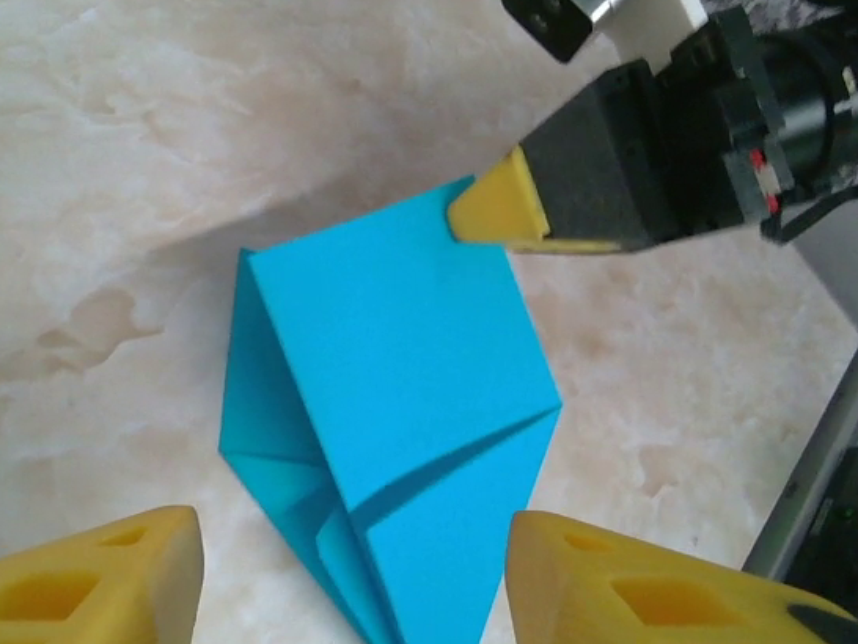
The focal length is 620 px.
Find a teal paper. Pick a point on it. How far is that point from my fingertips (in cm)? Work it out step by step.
Where the fingertips would meet: at (354, 540), depth ≈ 9.4 cm
Teal paper: at (393, 396), depth ≈ 22.4 cm
Ahead = object depth - fingertip depth = 22.4 - 9.4 = 13.0 cm
Right of the fingertips ≈ 1.5 cm
Down from the fingertips ≈ -0.5 cm
Straight-line distance = √(ahead² + right² + down²) = √(13.0² + 1.5² + (-0.5)²) = 13.1 cm
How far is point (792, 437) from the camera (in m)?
0.433
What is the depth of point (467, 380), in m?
0.234
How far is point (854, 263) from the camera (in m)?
0.593
